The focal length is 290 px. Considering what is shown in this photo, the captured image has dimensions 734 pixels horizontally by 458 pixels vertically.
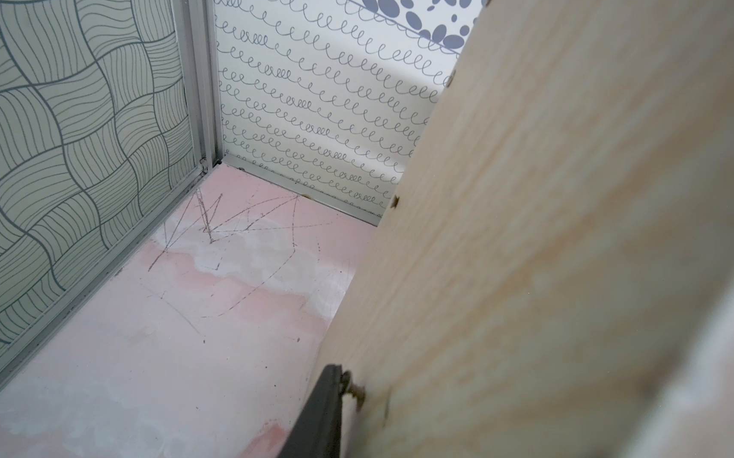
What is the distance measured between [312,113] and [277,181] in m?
0.134

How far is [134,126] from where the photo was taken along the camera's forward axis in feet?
1.145

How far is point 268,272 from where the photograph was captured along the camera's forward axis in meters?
0.380

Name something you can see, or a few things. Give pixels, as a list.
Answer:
- bookshelf (551,232)

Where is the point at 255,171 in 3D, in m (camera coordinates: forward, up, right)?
(0.494, 0.092, -0.188)

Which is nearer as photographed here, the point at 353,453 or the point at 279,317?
the point at 353,453

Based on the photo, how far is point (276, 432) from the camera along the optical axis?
0.289m

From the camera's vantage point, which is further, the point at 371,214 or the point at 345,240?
the point at 371,214

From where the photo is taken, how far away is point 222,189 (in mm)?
434

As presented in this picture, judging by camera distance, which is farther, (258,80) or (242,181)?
(242,181)

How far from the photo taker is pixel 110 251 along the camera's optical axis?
385 millimetres

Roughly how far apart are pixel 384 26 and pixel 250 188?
11.18 inches

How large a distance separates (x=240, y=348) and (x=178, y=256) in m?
0.133

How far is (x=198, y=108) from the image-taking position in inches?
16.79

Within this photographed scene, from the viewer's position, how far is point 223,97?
0.436 metres

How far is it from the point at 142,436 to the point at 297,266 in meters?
0.206

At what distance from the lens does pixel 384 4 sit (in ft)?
1.012

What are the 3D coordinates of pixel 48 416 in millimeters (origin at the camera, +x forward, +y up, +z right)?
(254, -144, -261)
